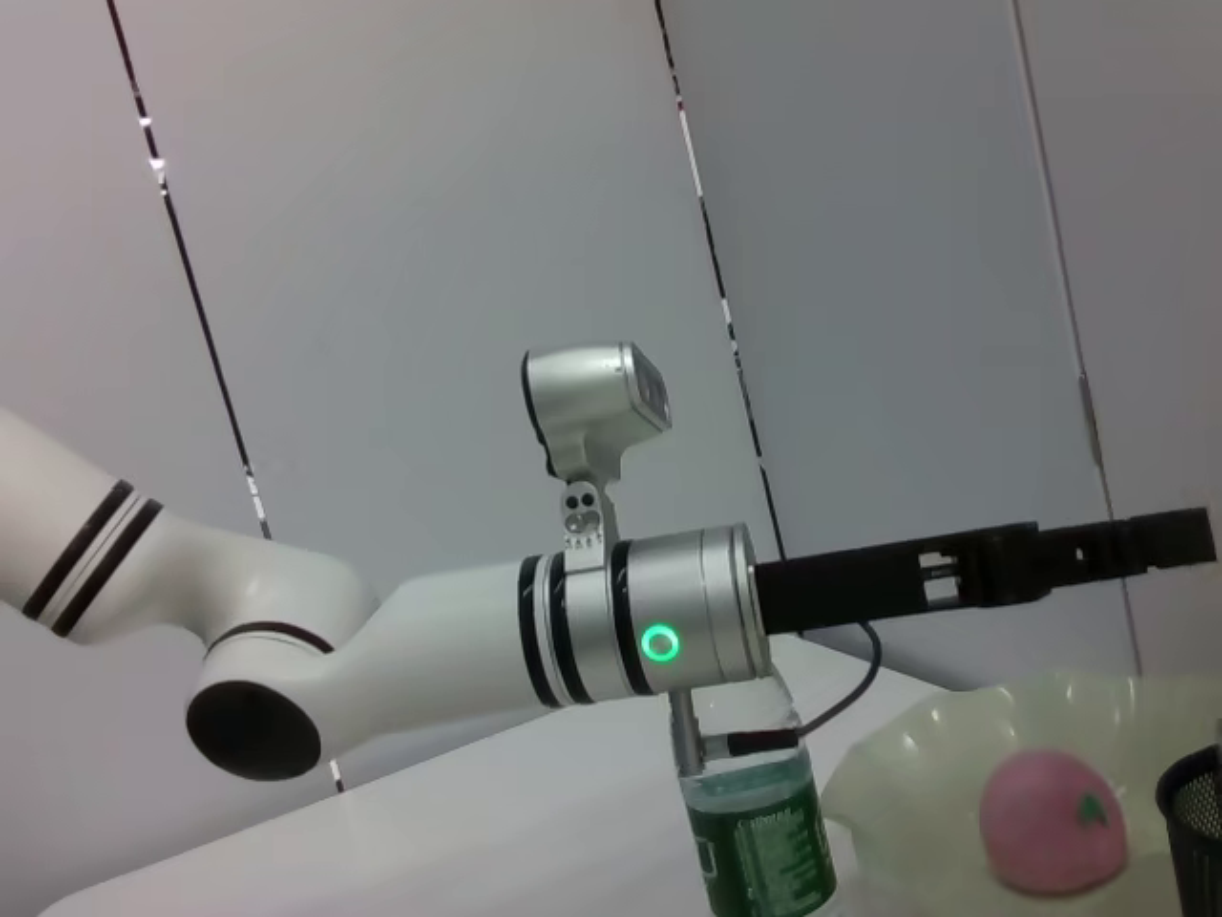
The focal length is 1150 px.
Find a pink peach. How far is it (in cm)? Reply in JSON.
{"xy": [1049, 820], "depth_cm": 51.6}
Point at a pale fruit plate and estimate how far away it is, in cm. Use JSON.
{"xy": [955, 734], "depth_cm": 60.7}
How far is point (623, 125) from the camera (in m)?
0.922
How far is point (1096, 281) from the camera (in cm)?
57.6
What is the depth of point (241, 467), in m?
0.841
